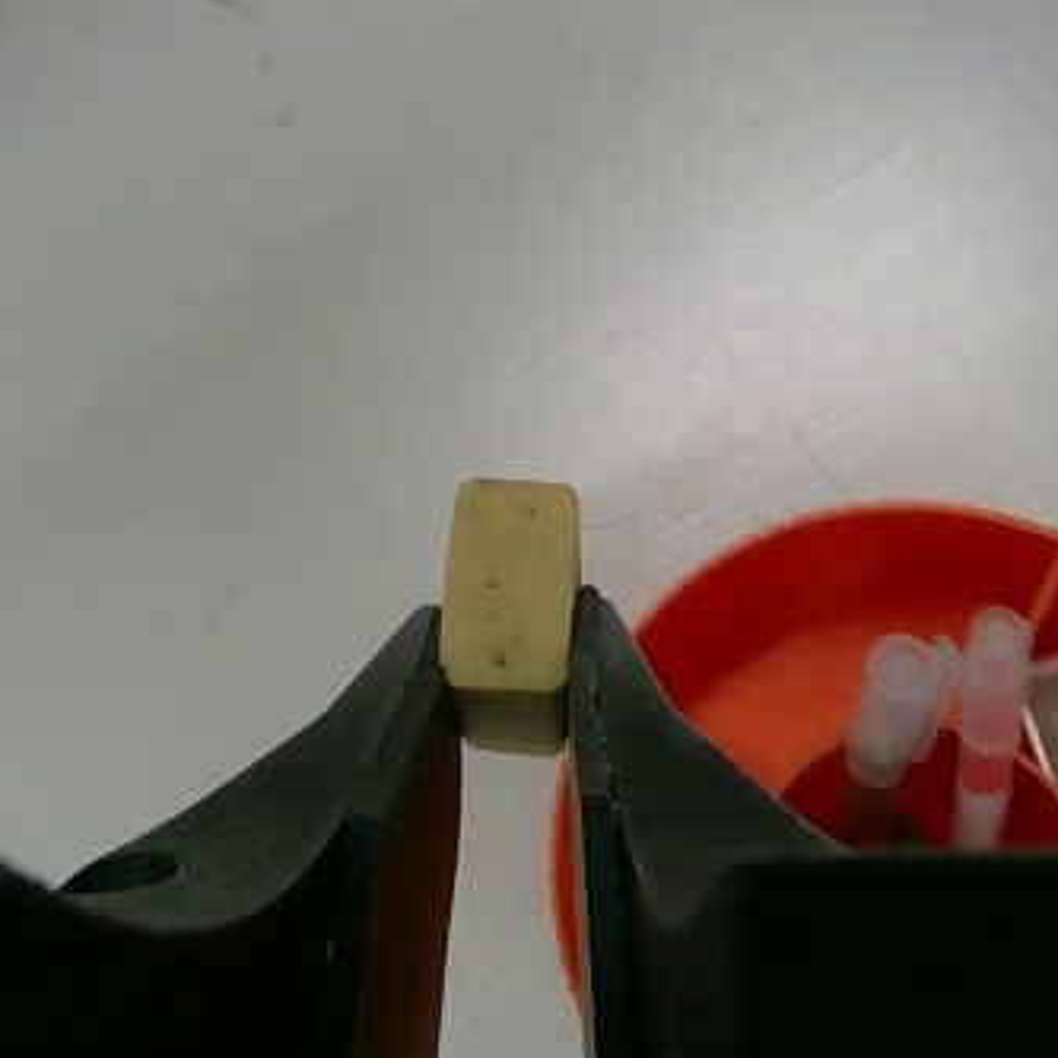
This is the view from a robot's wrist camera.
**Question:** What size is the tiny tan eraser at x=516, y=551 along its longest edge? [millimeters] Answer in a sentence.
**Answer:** Measured along its longest side, the tiny tan eraser at x=516, y=551 is about 29 millimeters.

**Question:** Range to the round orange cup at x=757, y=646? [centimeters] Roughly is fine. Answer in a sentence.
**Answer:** In this image, the depth of the round orange cup at x=757, y=646 is roughly 31 centimeters.

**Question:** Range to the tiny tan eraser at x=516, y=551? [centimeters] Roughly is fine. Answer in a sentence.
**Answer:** In camera coordinates, the tiny tan eraser at x=516, y=551 has a depth of 13 centimeters.

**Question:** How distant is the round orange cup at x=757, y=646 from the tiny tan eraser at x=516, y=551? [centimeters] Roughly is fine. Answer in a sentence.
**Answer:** In the real scene, the tiny tan eraser at x=516, y=551 and the round orange cup at x=757, y=646 are separated by 20 centimeters, point to point.

